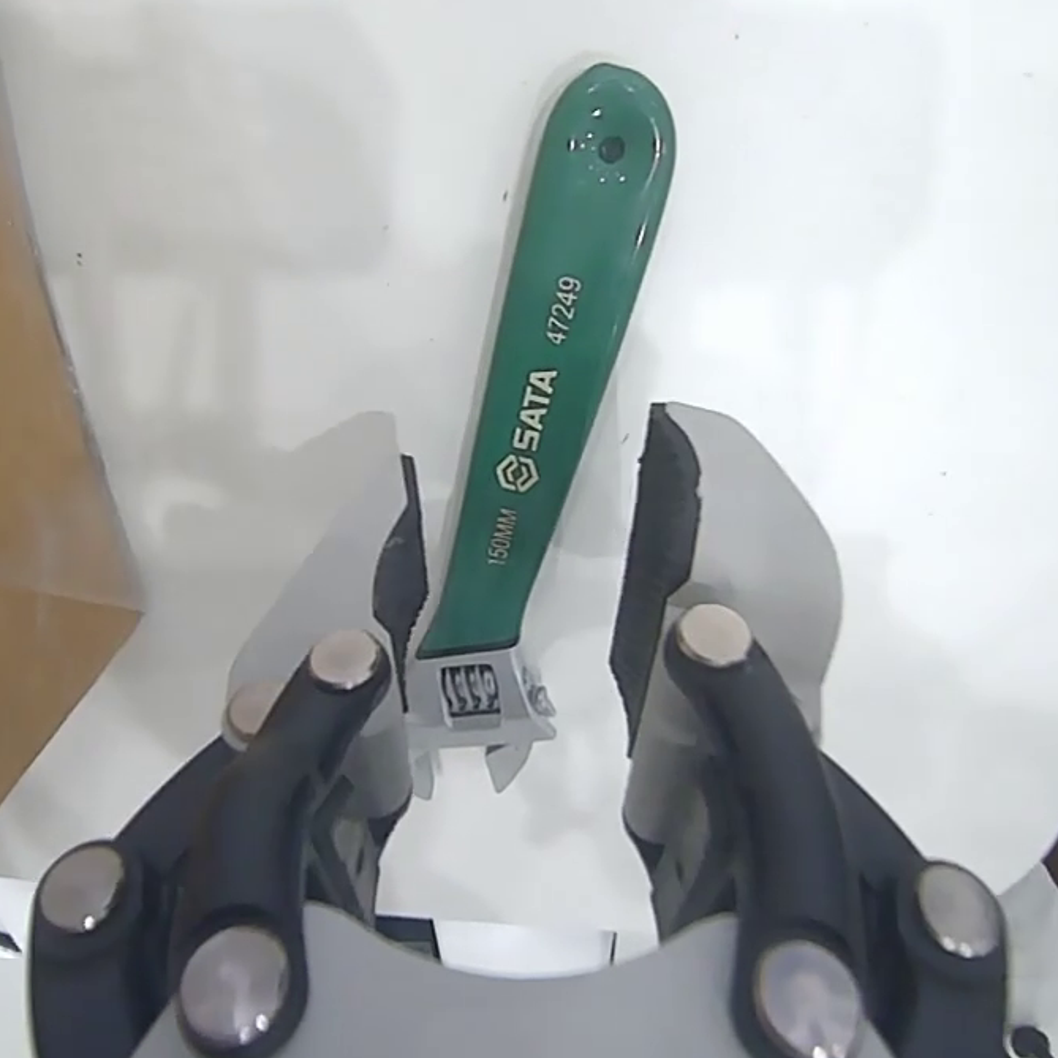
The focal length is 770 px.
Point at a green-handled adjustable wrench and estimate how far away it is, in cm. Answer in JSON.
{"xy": [604, 146], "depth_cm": 11.5}
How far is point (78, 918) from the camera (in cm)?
6.3
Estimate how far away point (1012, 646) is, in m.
0.161
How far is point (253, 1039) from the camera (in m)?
0.051
